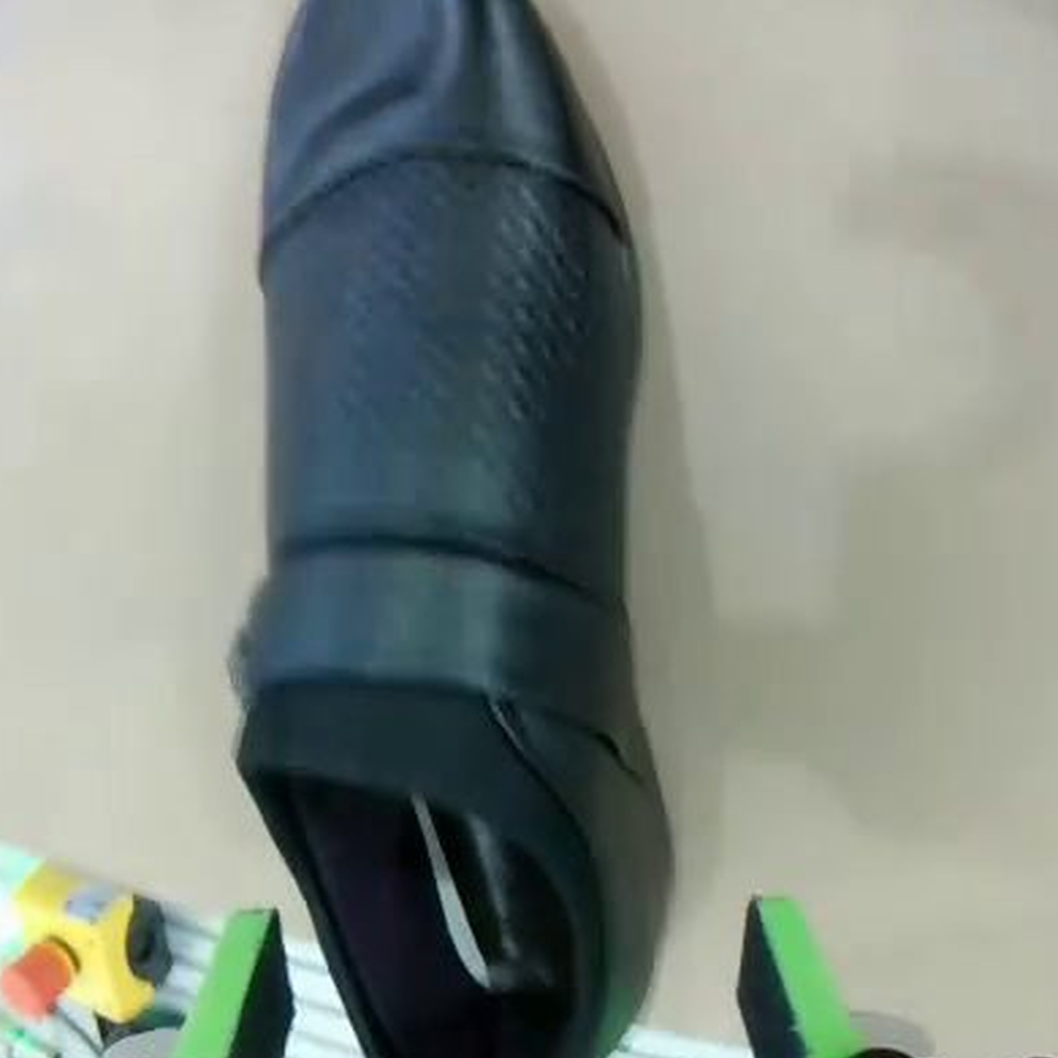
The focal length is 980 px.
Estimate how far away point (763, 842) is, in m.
0.253
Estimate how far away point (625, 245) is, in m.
0.191
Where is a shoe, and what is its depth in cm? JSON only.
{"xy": [443, 760], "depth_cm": 15.8}
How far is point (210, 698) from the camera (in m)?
0.296
